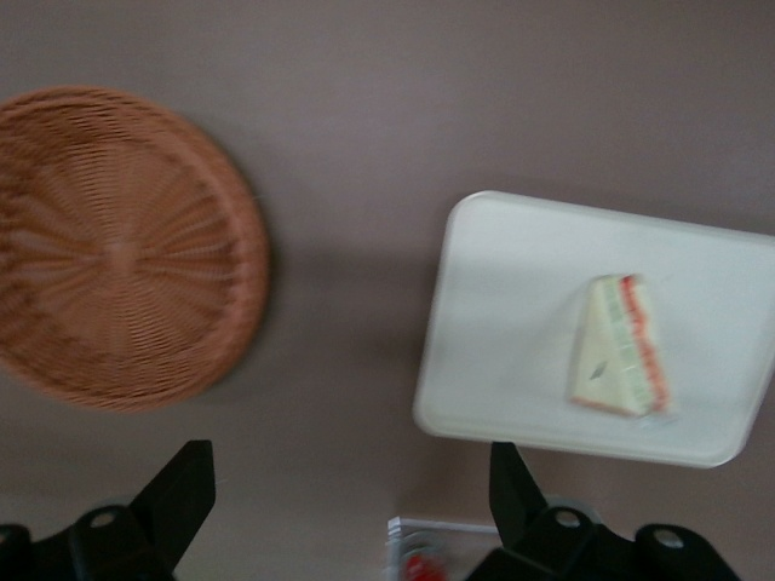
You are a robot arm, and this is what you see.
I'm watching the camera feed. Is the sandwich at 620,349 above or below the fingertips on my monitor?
above
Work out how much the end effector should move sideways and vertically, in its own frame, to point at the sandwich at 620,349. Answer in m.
0.240 right, 0.048 down
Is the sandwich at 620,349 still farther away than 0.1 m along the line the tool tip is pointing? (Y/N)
Y
